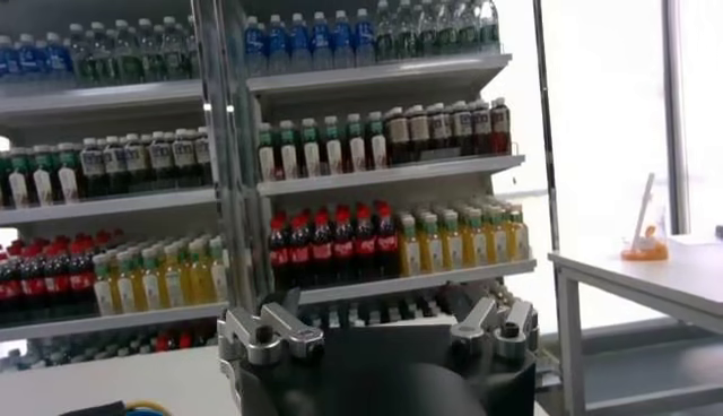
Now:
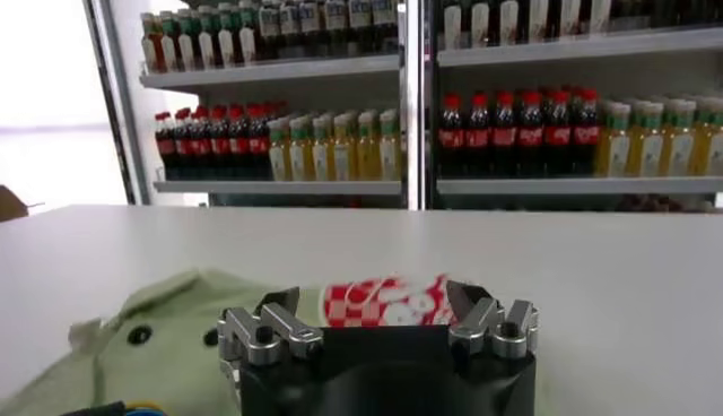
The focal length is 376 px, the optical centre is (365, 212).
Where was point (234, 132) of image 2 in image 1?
[51, 270]
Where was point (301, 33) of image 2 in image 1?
[126, 171]
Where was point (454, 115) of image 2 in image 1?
[277, 236]
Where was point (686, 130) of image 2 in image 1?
[455, 234]
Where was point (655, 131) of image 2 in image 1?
[436, 235]
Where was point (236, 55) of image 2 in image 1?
[55, 194]
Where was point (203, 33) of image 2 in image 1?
[15, 173]
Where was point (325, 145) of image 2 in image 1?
[157, 274]
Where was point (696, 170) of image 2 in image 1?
[469, 263]
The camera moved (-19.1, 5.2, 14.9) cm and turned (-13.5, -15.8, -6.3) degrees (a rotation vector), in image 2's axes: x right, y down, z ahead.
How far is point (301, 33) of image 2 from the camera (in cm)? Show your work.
In image 1: (126, 171)
Lens distortion: small
Without the rotation = (126, 171) rotated by (13.5, 15.8, 6.3) degrees = (253, 68)
Disparity in x = 253 − 301 = -48 px
Pixels from centre = 253 − 365 = -112 px
Depth = (focal length × move right − pixels from centre × move ahead) / disparity = (376 × (-19.1) − (-112) × 14.9) / (-48) = (-7181.6 − (-1668.8)) / (-48) = -5512.8 / (-48) = 114.9 cm
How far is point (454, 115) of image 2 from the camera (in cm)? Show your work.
In image 1: (277, 236)
Lens distortion: small
Without the rotation = (277, 236) rotated by (13.5, 15.8, 6.3) degrees = (385, 143)
Disparity in x = 385 − 454 = -69 px
Pixels from centre = 385 − 365 = 20 px
Depth = (focal length × move right − pixels from centre × move ahead) / disparity = (376 × (-19.1) − 20 × 14.9) / (-69) = (-7181.6 − 298) / (-69) = -7479.6 / (-69) = 108.4 cm
